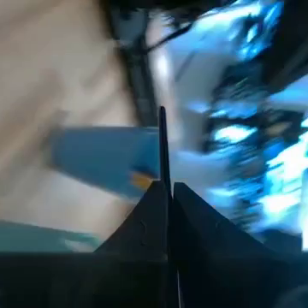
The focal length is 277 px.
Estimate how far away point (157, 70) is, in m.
0.513
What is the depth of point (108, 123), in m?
0.418
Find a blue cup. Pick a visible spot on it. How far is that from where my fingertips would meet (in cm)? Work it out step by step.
Where the fingertips would meet: pixel (171, 203), depth ≈ 10.9 cm
Blue cup: pixel (101, 154), depth ≈ 30.0 cm
Forward = object depth - fingertip depth = 30.0 - 10.9 = 19.1 cm
Right of the fingertips ≈ -5.8 cm
Down from the fingertips ≈ -2.0 cm
Total distance = √(forward² + right² + down²) = √(19.1² + (-5.8)² + (-2.0)²) = 20.1 cm
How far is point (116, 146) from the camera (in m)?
0.290
